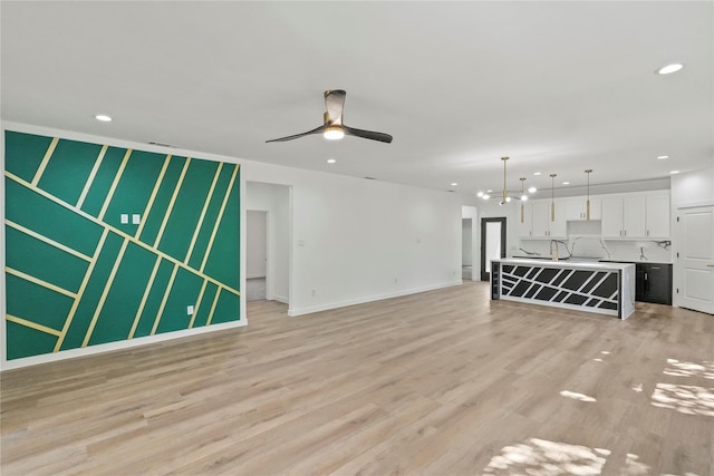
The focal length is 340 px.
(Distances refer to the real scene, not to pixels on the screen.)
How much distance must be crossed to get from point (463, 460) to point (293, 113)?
3.20 m

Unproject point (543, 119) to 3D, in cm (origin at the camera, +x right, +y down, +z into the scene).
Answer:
(193, -122, 354)

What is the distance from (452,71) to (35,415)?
427 centimetres

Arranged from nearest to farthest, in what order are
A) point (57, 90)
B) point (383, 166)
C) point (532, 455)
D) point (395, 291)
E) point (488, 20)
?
point (488, 20)
point (532, 455)
point (57, 90)
point (383, 166)
point (395, 291)

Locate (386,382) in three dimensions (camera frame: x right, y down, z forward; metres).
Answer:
(0.29, 1.42, 3.36)

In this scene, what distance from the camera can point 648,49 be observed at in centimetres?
217

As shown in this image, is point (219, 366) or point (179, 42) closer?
point (179, 42)

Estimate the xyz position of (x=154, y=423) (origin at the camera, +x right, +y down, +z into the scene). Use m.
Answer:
(-1.57, 1.44, 2.65)

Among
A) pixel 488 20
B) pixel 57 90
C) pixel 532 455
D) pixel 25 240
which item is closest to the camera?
pixel 488 20

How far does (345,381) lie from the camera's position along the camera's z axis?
11.1 ft

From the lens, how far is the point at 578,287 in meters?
6.45

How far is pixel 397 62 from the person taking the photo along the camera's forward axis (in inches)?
93.4

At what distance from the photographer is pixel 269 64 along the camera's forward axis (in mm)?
2398

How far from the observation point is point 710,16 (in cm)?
183

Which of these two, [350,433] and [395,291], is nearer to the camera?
[350,433]

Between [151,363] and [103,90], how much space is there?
286 cm

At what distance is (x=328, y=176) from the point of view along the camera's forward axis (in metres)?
6.71

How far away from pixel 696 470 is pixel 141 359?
5.00 m

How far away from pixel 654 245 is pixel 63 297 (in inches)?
413

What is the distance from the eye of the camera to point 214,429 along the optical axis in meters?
2.56

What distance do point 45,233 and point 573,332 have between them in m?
6.98

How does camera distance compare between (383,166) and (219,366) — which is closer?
(219,366)

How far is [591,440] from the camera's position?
94.9 inches
